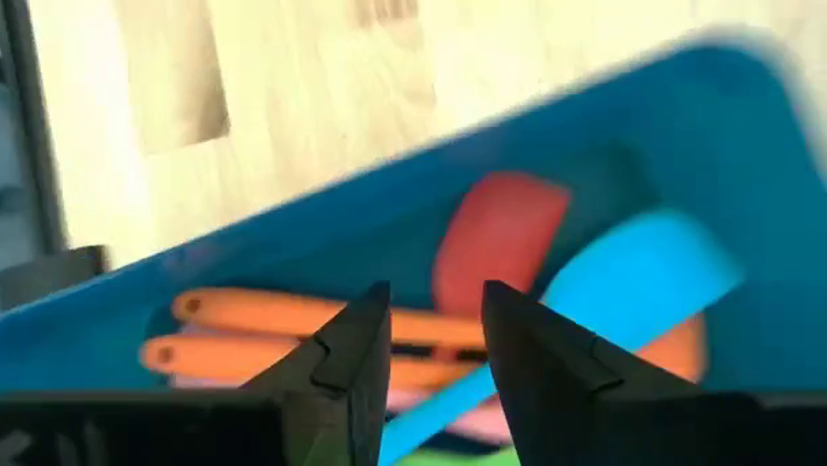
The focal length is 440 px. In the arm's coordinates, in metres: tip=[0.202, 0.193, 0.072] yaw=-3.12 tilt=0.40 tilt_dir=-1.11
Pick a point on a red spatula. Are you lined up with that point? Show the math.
Red spatula: at (501, 234)
Going straight down, the gripper lands at: (449, 269)
Offset right in the image ≈ 0.020 m
Offset up in the image ≈ 0.014 m
Image right, in the arm's axes = (cos(yaw), sin(yaw)) = (cos(-3.12), sin(-3.12)) = (-1.000, -0.022)
Image up, in the arm's axes = (-sin(yaw), cos(yaw)) = (0.022, -1.000)
Move = offset right × image right + offset up × image up = 0.020 × (-1.000, -0.022) + 0.014 × (0.022, -1.000) = (-0.020, -0.014) m
Goal = tip + move = (0.202, 0.193) + (-0.020, -0.014) = (0.182, 0.179) m
Distance to move = √((-0.020)² + (-0.014)²) = 0.024 m
Lined up (within 0.02 m)? 0.024 ≥ 0.02, so no
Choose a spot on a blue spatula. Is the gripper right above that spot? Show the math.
Blue spatula: at (631, 282)
Going straight down, the gripper lands at: (449, 269)
Offset right in the image ≈ 0.063 m
Offset up in the image ≈ -0.001 m
Image right, in the arm's axes = (cos(yaw), sin(yaw)) = (cos(-3.12), sin(-3.12)) = (-1.000, -0.022)
Image up, in the arm's axes = (-sin(yaw), cos(yaw)) = (0.022, -1.000)
Move = offset right × image right + offset up × image up = 0.063 × (-1.000, -0.022) + (-0.001) × (0.022, -1.000) = (-0.063, 0.000) m
Goal = tip + move = (0.202, 0.193) + (-0.063, 0.000) = (0.139, 0.193) m
Distance to move = √((-0.063)² + 0.000²) = 0.063 m
Lined up (within 0.02 m)? 0.063 ≥ 0.02, so no
